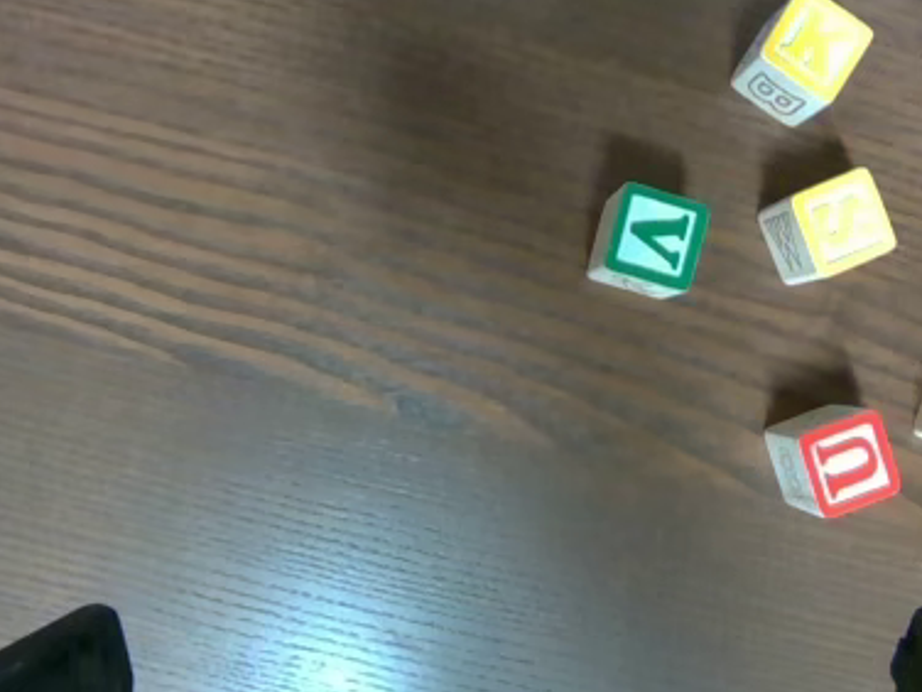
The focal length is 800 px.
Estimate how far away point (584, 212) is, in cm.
29.0
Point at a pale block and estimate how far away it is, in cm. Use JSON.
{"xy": [651, 236], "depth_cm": 26.1}
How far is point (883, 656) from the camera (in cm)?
30.2
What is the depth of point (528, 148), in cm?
28.9
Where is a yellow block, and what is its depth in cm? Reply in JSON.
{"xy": [820, 40], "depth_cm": 26.5}
